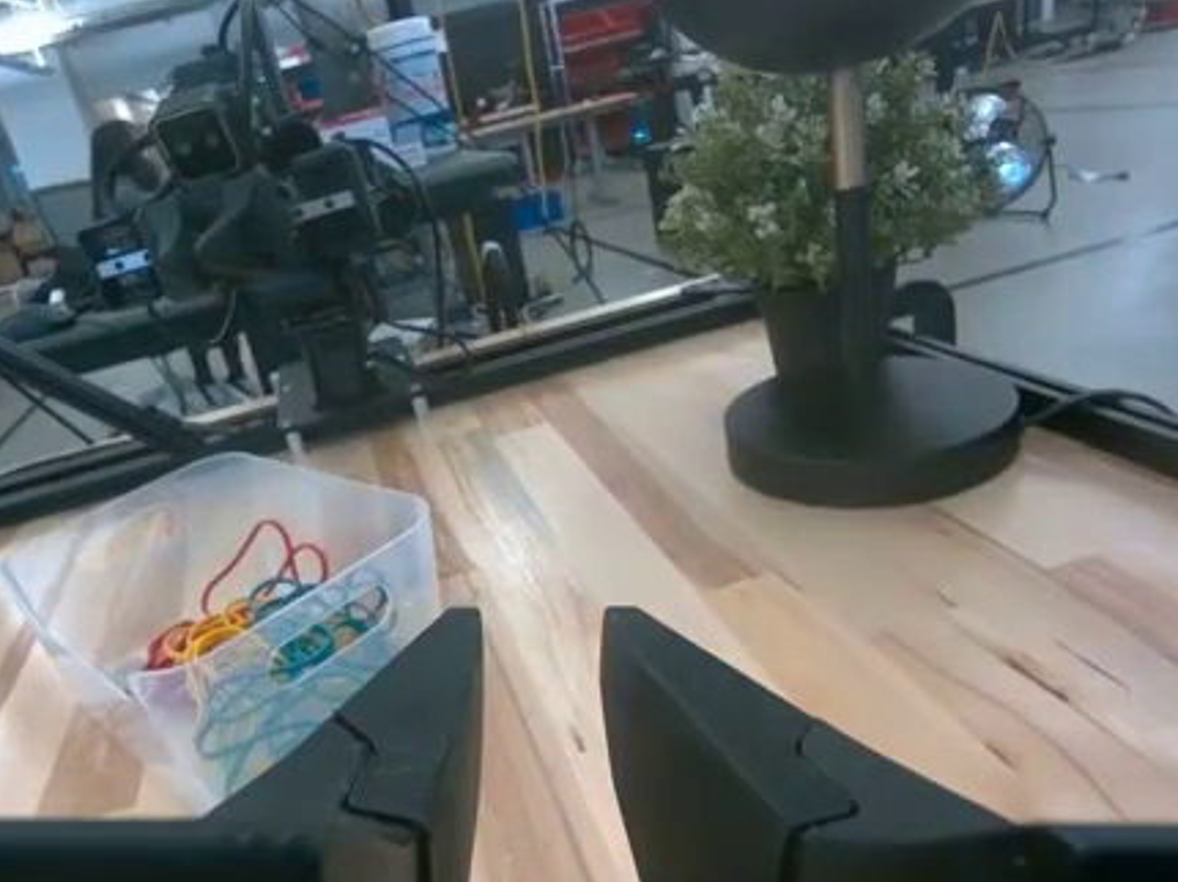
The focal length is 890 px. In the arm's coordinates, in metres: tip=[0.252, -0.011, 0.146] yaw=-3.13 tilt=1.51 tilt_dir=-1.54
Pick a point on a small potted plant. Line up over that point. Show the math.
Small potted plant: at (749, 231)
Where the gripper would land: below the picture
Error right in the picture ≈ 0.145 m
Error up in the picture ≈ 0.421 m
Picture right, in the arm's axes = (cos(yaw), sin(yaw)) = (cos(-3.13), sin(-3.13)) = (-1.000, -0.012)
Picture up, in the arm's axes = (-sin(yaw), cos(yaw)) = (0.012, -1.000)
Move = error right · picture right + error up · picture up = 0.145 · (-1.000, -0.012) + 0.421 · (0.012, -1.000) = (-0.140, -0.423) m
Goal = tip + move = (0.252, -0.011) + (-0.140, -0.423) = (0.112, -0.434) m
Distance to move = √((-0.140)² + (-0.423)²) = 0.446 m
Lined up to begin with (within 0.02 m)? 0.446 ≥ 0.02, so no
